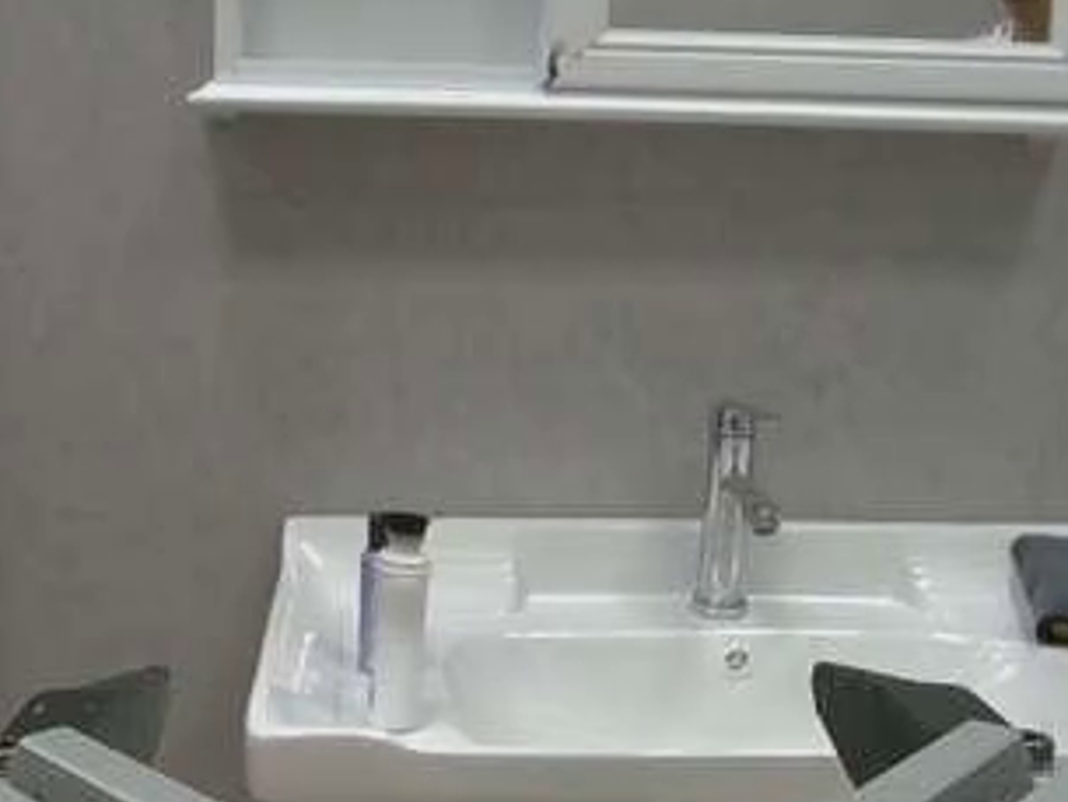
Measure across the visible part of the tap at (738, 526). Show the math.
Real span ≈ 19.2 cm
Edge pixels: (729, 616), (752, 407)
Apparent span = √((752 − 729)² + (616 − 407)²) = 210 px
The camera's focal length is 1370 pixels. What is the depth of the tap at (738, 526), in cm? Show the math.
Depth = focal length × real span ÷ apparent span = 1370 × 19.2 ÷ 210 = 125.3 cm
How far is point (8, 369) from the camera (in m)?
1.23
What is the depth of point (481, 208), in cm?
123.4
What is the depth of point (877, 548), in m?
1.27
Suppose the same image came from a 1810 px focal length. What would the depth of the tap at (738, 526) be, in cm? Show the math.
Depth = focal length × real span ÷ apparent span = 1810 × 19.2 ÷ 210 = 165.5 cm
